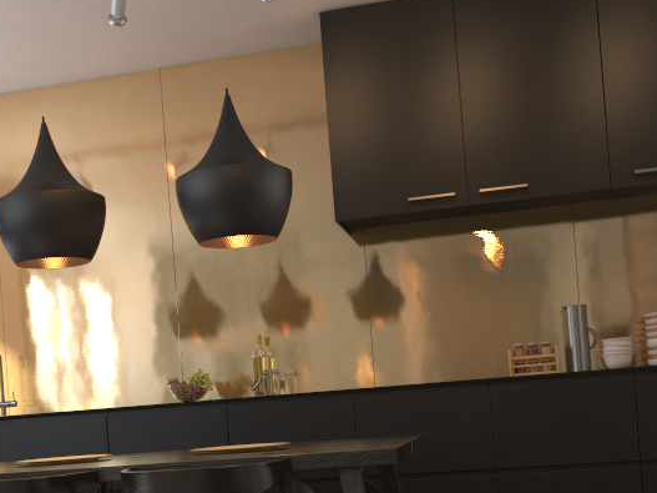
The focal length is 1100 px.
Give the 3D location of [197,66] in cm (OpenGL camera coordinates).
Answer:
(-74, 100, -633)

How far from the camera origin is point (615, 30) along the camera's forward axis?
18.1 feet

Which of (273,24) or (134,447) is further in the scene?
(273,24)

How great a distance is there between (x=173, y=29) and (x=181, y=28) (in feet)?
0.13

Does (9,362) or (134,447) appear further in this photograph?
(9,362)

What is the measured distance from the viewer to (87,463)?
363 centimetres

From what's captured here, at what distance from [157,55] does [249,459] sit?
3.45 meters

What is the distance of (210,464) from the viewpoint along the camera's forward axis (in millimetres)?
3228

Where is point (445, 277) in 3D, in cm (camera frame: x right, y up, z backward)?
(61, -17, -596)

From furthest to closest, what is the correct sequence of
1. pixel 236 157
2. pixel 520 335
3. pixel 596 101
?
pixel 520 335 → pixel 596 101 → pixel 236 157

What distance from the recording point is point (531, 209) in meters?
5.94

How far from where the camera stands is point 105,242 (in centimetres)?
629

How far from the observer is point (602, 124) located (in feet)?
17.9

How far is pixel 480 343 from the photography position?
5.89m

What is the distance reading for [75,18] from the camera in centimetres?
548

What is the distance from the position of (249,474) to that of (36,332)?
3.63 m

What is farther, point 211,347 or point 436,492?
point 211,347

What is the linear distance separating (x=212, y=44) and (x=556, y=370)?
248 cm

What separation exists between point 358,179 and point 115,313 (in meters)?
1.64

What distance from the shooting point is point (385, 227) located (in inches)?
238

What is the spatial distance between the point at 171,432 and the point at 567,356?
2.03m

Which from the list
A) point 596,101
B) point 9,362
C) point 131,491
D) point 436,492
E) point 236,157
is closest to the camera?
point 131,491

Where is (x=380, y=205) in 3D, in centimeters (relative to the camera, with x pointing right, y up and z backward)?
(25, 20, -558)
